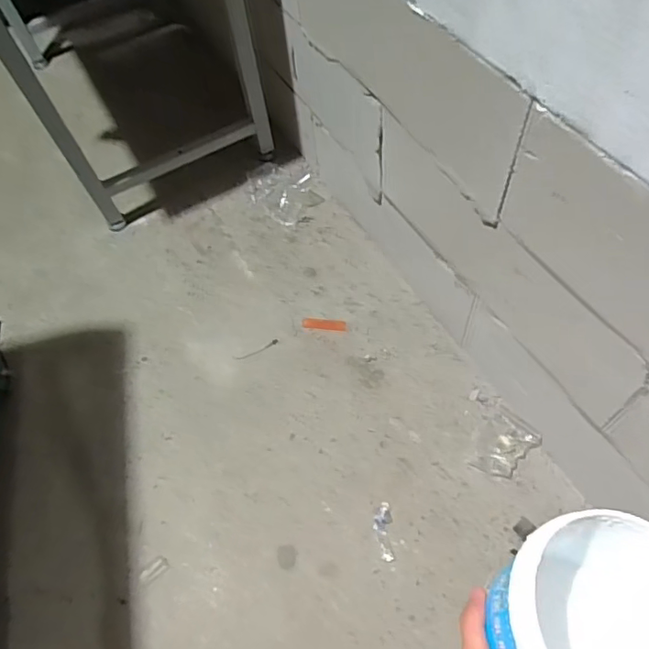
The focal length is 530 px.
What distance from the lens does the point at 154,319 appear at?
1145 millimetres

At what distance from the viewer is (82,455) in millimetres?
1055

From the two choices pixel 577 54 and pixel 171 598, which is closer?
pixel 577 54

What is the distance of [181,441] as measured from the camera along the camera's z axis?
3.272 ft

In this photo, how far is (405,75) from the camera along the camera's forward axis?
80.8 cm

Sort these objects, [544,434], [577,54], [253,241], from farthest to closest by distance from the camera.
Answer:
[253,241] > [544,434] > [577,54]

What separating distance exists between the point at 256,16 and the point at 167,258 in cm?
56.7

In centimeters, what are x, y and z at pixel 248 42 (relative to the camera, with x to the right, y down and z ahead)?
(-16.1, -60.0, 113.8)

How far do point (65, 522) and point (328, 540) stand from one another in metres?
0.489

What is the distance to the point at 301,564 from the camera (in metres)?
0.895

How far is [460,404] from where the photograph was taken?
1025mm

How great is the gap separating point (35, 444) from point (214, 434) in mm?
347

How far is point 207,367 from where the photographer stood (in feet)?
3.591

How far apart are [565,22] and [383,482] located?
739 mm

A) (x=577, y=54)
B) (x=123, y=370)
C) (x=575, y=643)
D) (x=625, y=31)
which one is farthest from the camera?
(x=123, y=370)

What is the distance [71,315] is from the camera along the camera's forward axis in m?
1.116

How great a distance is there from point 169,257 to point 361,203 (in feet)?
1.492

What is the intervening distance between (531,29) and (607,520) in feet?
1.614

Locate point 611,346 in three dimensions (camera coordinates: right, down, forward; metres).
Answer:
(0.368, 0.029, 0.684)

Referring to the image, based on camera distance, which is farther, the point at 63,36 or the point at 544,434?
the point at 63,36

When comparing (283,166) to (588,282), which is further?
(283,166)

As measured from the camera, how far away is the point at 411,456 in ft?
3.254

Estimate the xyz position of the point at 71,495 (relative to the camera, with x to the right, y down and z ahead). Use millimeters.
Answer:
(-481, 326, 1018)
